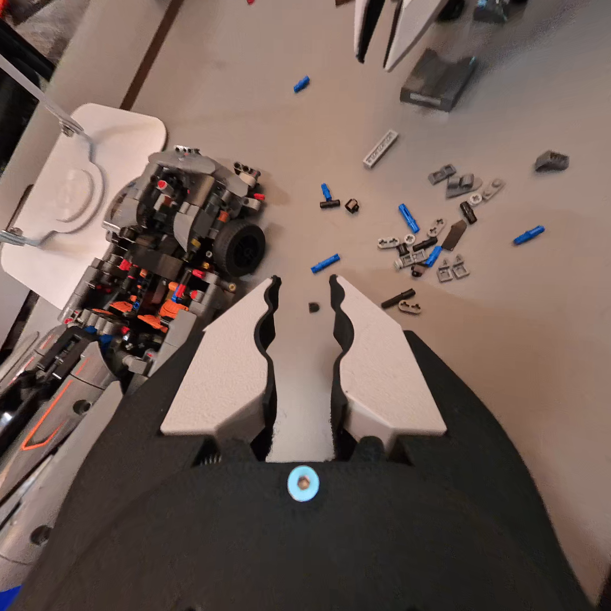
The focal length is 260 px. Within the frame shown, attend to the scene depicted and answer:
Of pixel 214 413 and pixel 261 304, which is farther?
pixel 261 304

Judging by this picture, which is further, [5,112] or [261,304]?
[5,112]

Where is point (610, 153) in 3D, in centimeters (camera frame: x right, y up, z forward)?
(19.2, 9.6, 16.2)

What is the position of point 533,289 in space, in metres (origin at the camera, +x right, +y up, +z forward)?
(0.144, 0.010, 0.162)

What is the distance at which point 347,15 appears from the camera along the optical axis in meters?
0.234

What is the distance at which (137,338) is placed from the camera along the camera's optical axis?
188 mm

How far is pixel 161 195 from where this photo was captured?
0.679 feet

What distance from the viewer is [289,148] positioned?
0.229m

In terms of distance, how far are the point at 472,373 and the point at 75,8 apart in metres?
3.099

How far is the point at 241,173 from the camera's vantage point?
21.5cm

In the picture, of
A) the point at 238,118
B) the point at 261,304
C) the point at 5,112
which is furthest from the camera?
the point at 5,112

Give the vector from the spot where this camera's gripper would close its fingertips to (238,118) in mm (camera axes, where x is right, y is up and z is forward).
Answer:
(-66, 167, 98)

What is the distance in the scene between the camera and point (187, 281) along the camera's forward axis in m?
0.189

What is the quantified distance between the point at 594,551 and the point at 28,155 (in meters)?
0.640

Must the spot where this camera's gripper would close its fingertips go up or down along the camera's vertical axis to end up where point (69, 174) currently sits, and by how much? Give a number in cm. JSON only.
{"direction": "up", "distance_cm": 13.1}

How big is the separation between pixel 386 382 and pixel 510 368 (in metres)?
0.134

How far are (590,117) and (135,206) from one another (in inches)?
12.60

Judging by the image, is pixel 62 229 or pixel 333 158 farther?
pixel 62 229

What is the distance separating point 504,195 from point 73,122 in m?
0.417

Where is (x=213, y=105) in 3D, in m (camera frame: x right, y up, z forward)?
(-0.094, 0.204, 0.262)

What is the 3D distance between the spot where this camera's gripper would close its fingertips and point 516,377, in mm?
142

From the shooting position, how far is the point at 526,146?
17.6cm

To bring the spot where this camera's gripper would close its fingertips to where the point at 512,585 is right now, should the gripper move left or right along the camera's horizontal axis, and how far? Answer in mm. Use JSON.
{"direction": "right", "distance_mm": 31}

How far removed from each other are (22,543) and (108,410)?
0.065 metres

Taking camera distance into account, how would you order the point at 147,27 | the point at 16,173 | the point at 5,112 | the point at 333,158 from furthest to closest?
1. the point at 5,112
2. the point at 16,173
3. the point at 147,27
4. the point at 333,158

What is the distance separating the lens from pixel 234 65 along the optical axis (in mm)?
263

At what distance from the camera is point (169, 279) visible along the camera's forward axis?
20.3 cm
